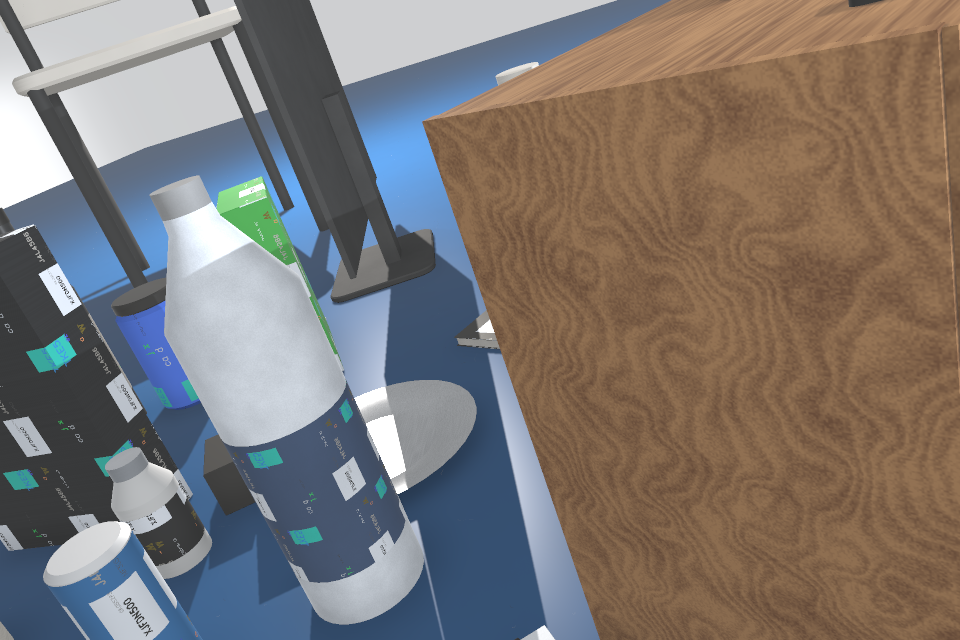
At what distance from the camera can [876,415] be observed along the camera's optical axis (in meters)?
0.240

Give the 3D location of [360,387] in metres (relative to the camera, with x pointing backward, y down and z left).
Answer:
(-0.850, 0.077, 0.136)

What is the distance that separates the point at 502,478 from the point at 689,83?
0.440 meters

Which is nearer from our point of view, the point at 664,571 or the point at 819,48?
the point at 819,48

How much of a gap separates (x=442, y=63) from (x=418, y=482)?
4213 millimetres

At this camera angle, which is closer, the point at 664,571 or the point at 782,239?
the point at 782,239

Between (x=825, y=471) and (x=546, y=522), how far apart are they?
1.013 feet

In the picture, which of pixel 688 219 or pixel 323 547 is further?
pixel 323 547

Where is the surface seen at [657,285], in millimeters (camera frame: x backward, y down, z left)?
(-271, -13, -65)

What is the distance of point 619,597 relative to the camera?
0.393 meters

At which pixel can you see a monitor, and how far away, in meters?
[331,149], 1.050 meters

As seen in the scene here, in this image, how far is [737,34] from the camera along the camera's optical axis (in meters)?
0.261

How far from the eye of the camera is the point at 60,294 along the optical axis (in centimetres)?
64.5

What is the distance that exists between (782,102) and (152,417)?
3.044 ft

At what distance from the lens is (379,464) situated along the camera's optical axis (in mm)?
515

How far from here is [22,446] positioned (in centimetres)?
68.5

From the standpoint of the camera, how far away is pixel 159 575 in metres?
0.478

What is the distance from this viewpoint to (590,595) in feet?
1.349
